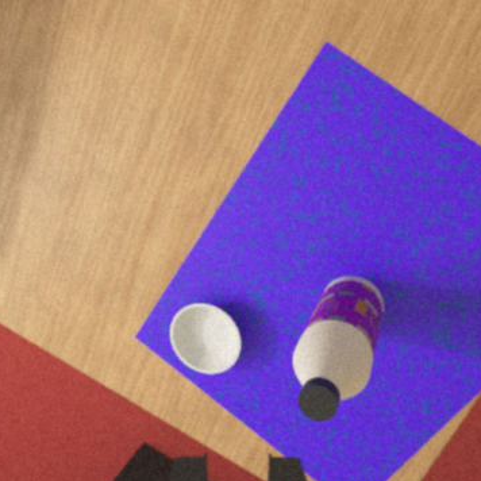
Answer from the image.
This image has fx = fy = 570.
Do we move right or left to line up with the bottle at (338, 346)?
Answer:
right
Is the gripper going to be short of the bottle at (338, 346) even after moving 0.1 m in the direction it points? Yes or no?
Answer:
Yes
